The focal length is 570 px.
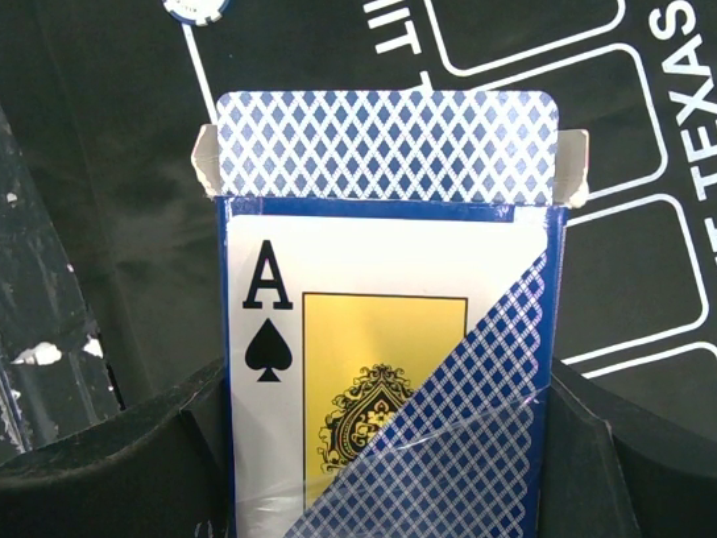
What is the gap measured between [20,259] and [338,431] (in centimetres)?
29.6

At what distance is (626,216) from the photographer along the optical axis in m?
0.283

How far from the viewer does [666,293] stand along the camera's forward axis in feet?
0.923

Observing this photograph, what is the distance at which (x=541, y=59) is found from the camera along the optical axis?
0.937 ft

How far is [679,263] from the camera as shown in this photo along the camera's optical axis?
280mm

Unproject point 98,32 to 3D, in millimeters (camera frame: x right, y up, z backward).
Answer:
(-141, 129, -321)

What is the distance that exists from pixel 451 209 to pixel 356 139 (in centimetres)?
2.2

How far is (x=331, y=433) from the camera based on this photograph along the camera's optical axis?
11.3 cm

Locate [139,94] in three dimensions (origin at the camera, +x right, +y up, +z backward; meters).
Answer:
(-0.119, 0.095, -0.319)

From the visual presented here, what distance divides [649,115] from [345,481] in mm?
253

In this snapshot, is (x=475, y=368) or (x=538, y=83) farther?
(x=538, y=83)

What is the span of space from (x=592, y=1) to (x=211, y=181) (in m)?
0.253

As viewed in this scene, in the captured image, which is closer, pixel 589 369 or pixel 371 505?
pixel 371 505

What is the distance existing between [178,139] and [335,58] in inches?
3.75

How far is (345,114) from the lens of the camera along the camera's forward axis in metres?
0.105

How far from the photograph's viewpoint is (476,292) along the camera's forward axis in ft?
0.347

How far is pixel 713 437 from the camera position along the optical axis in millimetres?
281

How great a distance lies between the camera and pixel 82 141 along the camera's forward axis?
32.6cm

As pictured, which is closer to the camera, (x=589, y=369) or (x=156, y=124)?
(x=589, y=369)

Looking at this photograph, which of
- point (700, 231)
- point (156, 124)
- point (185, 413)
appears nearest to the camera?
point (185, 413)

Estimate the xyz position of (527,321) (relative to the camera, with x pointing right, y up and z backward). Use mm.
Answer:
(32, -10, -105)

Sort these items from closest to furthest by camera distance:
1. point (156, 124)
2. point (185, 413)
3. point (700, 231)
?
point (185, 413)
point (700, 231)
point (156, 124)

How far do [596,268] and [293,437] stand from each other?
0.222m
